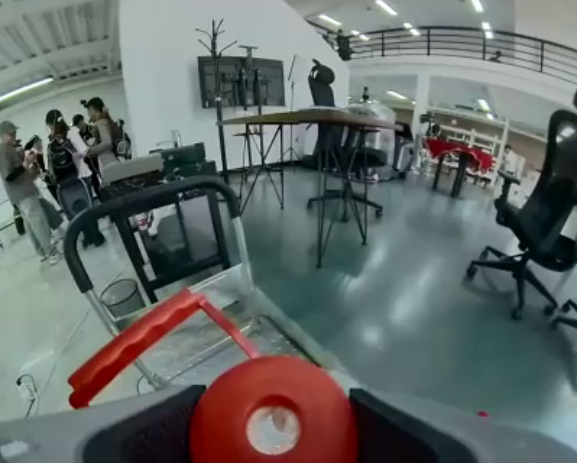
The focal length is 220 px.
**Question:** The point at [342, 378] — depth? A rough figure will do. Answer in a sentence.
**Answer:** The estimated depth of the point at [342, 378] from the camera is 63 centimetres.

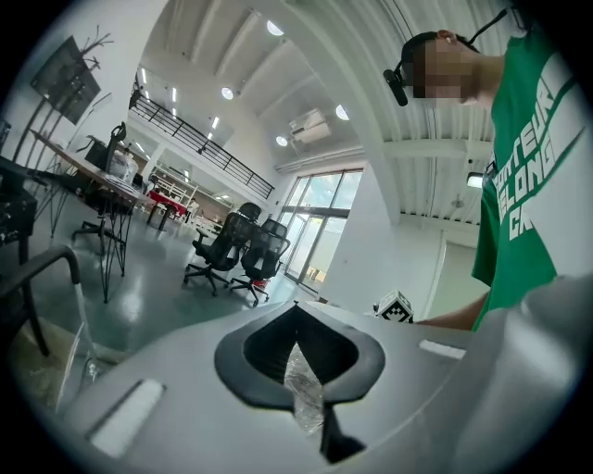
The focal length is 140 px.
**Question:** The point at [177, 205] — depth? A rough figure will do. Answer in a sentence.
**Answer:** The estimated depth of the point at [177, 205] from the camera is 261 centimetres.

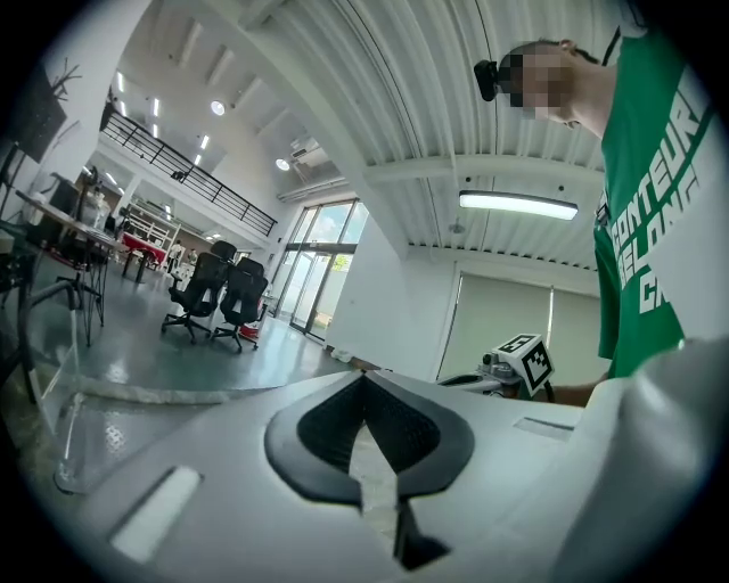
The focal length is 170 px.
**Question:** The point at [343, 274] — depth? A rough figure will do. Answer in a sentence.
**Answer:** The estimated depth of the point at [343, 274] from the camera is 457 centimetres.

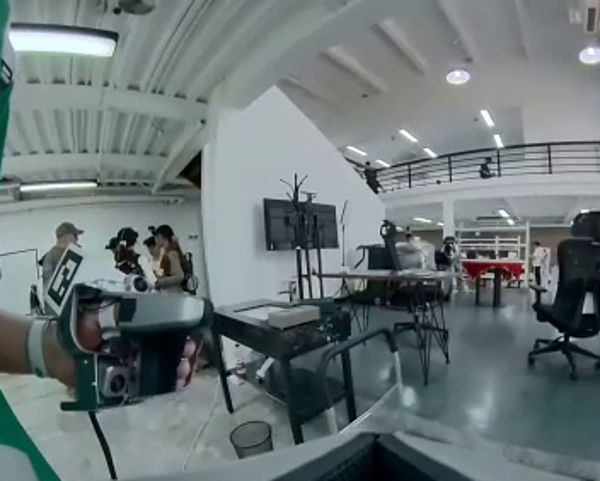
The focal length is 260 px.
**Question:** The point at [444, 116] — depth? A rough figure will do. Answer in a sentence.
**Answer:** The estimated depth of the point at [444, 116] from the camera is 653 centimetres.

